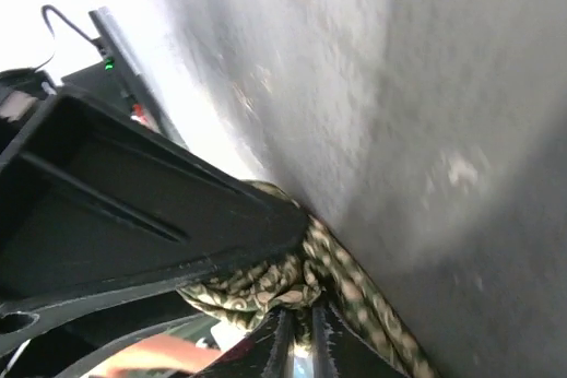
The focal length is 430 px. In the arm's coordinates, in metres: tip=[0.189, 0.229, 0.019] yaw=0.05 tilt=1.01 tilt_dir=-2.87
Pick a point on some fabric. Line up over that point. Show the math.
Fabric: at (290, 282)
Going straight down, the gripper lands at: (331, 284)
Gap right in the image ≈ 0.000 m
Gap up in the image ≈ 0.020 m
Image right, in the arm's axes = (cos(yaw), sin(yaw)) = (cos(0.05), sin(0.05)) = (0.999, 0.050)
Image up, in the arm's axes = (-sin(yaw), cos(yaw)) = (-0.050, 0.999)
Move = gap right × image right + gap up × image up = 0.000 × (0.999, 0.050) + 0.020 × (-0.050, 0.999) = (-0.001, 0.020) m
Goal = tip + move = (0.189, 0.229) + (-0.001, 0.020) = (0.188, 0.249) m
Distance to move = √((-0.001)² + 0.020²) = 0.02002 m
Lined up before moving (within 0.02 m)? 0.02002 ≥ 0.02, so no
